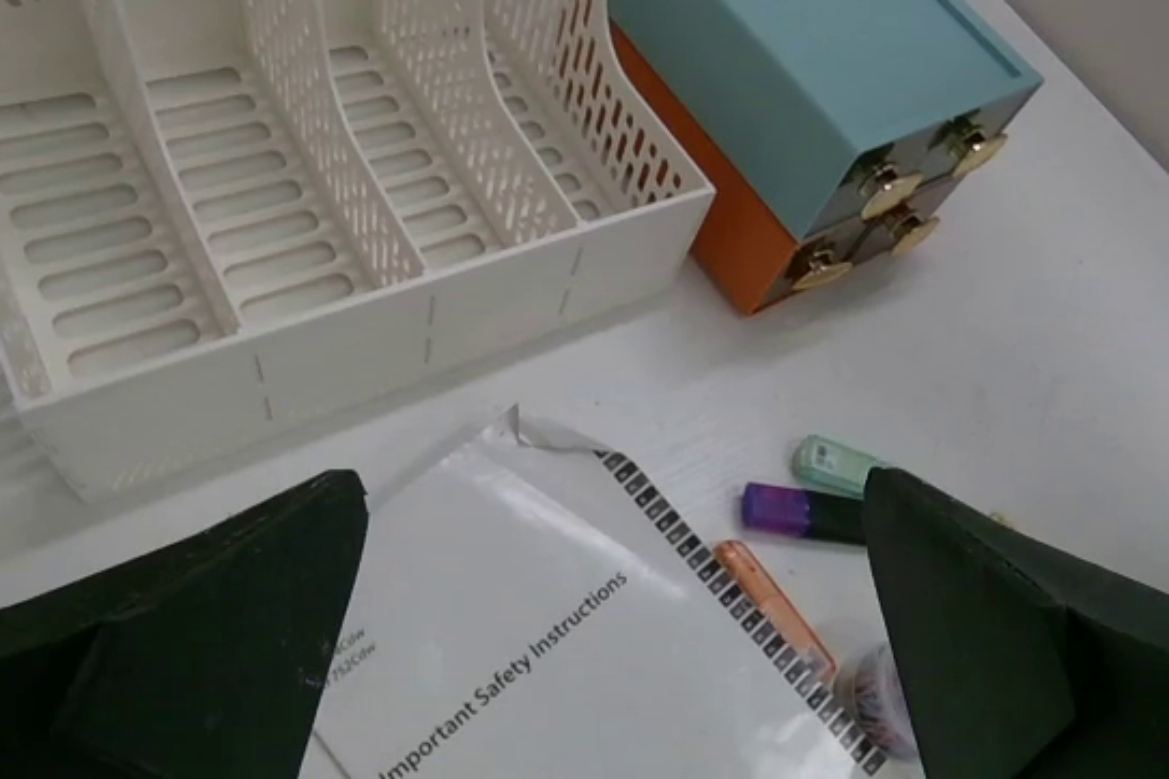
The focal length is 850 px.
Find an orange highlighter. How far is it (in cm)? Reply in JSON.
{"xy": [737, 560], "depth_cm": 42.9}
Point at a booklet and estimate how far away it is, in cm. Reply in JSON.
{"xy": [565, 711], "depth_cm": 38.1}
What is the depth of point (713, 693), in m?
0.40
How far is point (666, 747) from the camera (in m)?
0.39
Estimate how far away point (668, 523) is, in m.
0.41
